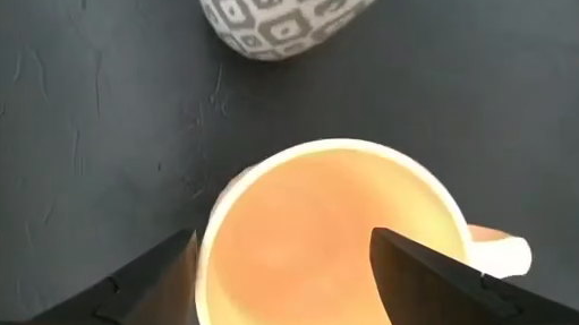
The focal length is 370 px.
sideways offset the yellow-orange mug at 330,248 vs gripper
1.1 in right
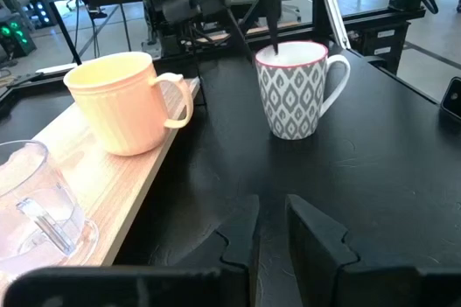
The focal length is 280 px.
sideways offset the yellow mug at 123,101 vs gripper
5.0 in left
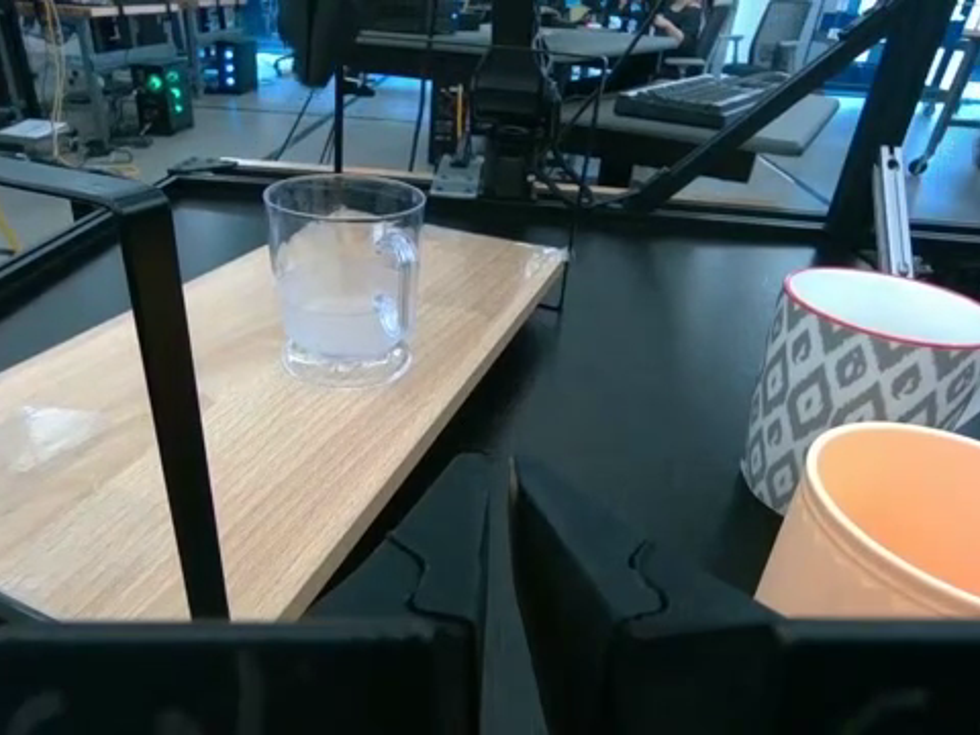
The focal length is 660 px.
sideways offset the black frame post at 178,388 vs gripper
2.4 in left
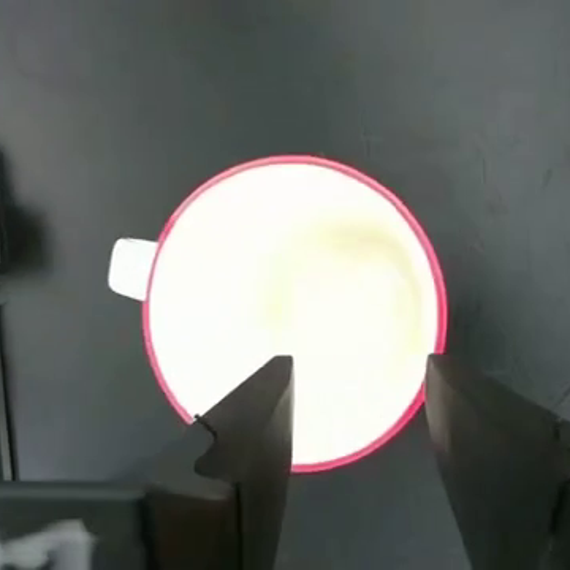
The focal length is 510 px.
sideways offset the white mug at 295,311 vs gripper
0.5 in left
